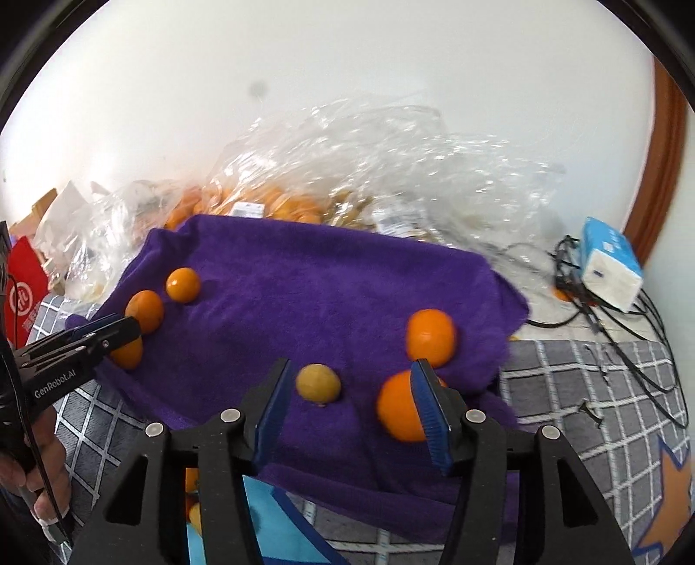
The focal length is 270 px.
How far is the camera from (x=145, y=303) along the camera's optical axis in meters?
0.182

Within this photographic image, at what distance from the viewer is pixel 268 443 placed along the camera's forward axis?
6.9 centimetres

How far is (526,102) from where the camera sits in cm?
23.2

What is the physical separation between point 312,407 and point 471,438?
0.376ft

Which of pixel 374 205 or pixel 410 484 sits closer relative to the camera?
pixel 410 484

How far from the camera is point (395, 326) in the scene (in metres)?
0.205

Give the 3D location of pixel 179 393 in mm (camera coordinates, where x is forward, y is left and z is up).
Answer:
(155, 126, -71)

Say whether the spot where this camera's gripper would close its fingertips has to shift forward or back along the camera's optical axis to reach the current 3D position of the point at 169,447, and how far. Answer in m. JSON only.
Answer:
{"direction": "back", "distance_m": 0.075}

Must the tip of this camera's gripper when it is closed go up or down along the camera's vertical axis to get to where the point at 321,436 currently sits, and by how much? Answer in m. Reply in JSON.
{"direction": "down", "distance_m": 0.047}

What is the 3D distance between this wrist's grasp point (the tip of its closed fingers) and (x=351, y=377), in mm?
48

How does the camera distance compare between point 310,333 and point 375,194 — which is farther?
point 375,194

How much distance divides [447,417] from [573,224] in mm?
454

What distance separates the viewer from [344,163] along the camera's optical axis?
0.982 feet

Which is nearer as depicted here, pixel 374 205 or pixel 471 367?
pixel 471 367

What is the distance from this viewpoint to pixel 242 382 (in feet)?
0.552

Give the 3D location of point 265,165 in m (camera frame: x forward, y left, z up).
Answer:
(0.305, 0.113, 0.168)

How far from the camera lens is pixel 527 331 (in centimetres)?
20.0

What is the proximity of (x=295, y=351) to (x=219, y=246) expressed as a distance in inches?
6.60

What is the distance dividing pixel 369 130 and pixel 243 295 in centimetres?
24.4

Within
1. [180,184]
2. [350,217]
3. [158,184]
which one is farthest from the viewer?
[180,184]

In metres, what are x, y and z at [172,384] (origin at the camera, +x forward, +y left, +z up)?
(0.159, 0.135, -0.066)

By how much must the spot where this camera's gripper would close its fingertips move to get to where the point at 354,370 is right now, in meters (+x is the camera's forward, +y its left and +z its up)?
(0.048, 0.000, -0.014)

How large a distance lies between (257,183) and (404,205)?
18.9 cm

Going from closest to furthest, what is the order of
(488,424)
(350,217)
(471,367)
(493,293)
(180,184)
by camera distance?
(488,424), (471,367), (493,293), (350,217), (180,184)

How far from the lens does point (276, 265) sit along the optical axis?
0.258m

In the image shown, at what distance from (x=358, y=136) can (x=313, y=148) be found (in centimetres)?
5.8

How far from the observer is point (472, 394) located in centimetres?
14.6
